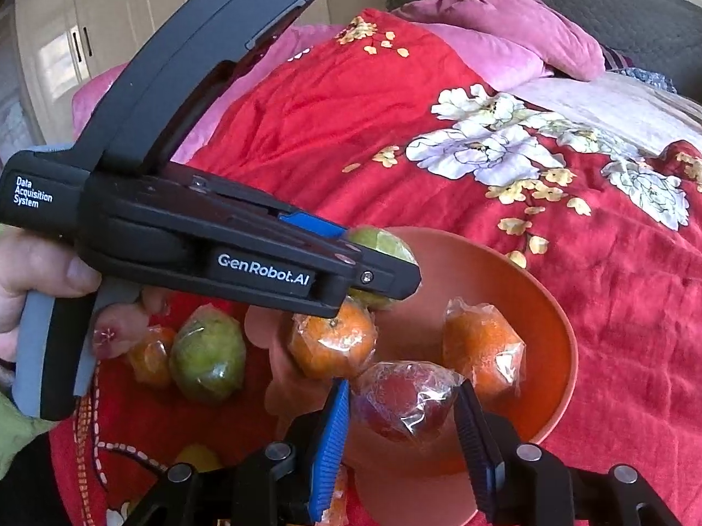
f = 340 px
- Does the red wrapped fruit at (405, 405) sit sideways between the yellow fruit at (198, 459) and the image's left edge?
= no
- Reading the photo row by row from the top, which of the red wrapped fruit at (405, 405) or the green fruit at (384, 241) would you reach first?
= the green fruit
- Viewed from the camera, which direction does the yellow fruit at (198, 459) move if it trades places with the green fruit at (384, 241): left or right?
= right
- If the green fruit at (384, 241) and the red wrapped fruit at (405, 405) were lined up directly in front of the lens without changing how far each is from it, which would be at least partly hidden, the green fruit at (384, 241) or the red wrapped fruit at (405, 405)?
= the green fruit
